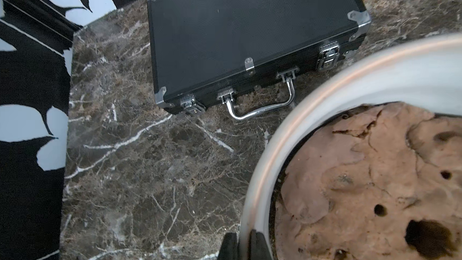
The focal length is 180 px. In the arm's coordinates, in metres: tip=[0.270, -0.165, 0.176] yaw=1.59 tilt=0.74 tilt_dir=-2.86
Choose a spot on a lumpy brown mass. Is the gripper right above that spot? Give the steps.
Lumpy brown mass: pixel (390, 209)
Going straight down, the gripper lands at: (244, 240)
Offset right in the picture ~ 0.083 m
Offset up in the picture ~ 0.013 m
Picture right, in the arm's axes = (cos(yaw), sin(yaw)) = (cos(1.59), sin(1.59)) = (-0.019, 1.000)
Picture up, in the arm's axes = (-sin(yaw), cos(yaw)) = (-1.000, -0.019)
Move = offset right * picture right + offset up * picture up = 0.083 * (-0.019, 1.000) + 0.013 * (-1.000, -0.019) = (-0.015, 0.083) m
Target = tip + move = (0.270, -0.165) + (-0.015, 0.083) = (0.255, -0.082) m
Distance to move = sqrt((-0.015)**2 + 0.083**2) = 0.084 m
Lined up (within 0.02 m)? 0.084 >= 0.02, so no
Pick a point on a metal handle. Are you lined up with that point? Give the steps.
Metal handle: pixel (226, 97)
Going straight down, the gripper lands at: (244, 240)
Offset right in the picture ~ -0.061 m
Offset up in the picture ~ 0.151 m
Picture right, in the arm's axes = (cos(yaw), sin(yaw)) = (cos(1.59), sin(1.59)) = (-0.019, 1.000)
Picture up, in the arm's axes = (-sin(yaw), cos(yaw)) = (-1.000, -0.019)
Move = offset right * picture right + offset up * picture up = -0.061 * (-0.019, 1.000) + 0.151 * (-1.000, -0.019) = (-0.150, -0.064) m
Target = tip + move = (0.270, -0.165) + (-0.150, -0.064) = (0.120, -0.229) m
Distance to move = sqrt((-0.150)**2 + (-0.064)**2) = 0.163 m
Lined up (within 0.02 m)? 0.163 >= 0.02, so no
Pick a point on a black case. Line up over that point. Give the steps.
Black case: pixel (232, 33)
Going straight down, the gripper lands at: (244, 240)
Offset right in the picture ~ -0.042 m
Offset up in the picture ~ 0.221 m
Picture right, in the arm's axes = (cos(yaw), sin(yaw)) = (cos(1.59), sin(1.59)) = (-0.019, 1.000)
Picture up, in the arm's axes = (-sin(yaw), cos(yaw)) = (-1.000, -0.019)
Move = offset right * picture right + offset up * picture up = -0.042 * (-0.019, 1.000) + 0.221 * (-1.000, -0.019) = (-0.220, -0.046) m
Target = tip + move = (0.270, -0.165) + (-0.220, -0.046) = (0.050, -0.211) m
Distance to move = sqrt((-0.220)**2 + (-0.046)**2) = 0.225 m
Lined up already (within 0.02 m)? 0.225 >= 0.02, so no
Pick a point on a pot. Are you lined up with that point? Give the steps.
Pot: pixel (444, 73)
Going straight down, the gripper lands at: (244, 240)
Offset right in the picture ~ 0.112 m
Offset up in the picture ~ 0.082 m
Picture right, in the arm's axes = (cos(yaw), sin(yaw)) = (cos(1.59), sin(1.59)) = (-0.019, 1.000)
Picture up, in the arm's axes = (-sin(yaw), cos(yaw)) = (-1.000, -0.019)
Move = offset right * picture right + offset up * picture up = 0.112 * (-0.019, 1.000) + 0.082 * (-1.000, -0.019) = (-0.084, 0.110) m
Target = tip + move = (0.270, -0.165) + (-0.084, 0.110) = (0.186, -0.055) m
Distance to move = sqrt((-0.084)**2 + 0.110**2) = 0.138 m
Lined up (within 0.02 m)? 0.138 >= 0.02, so no
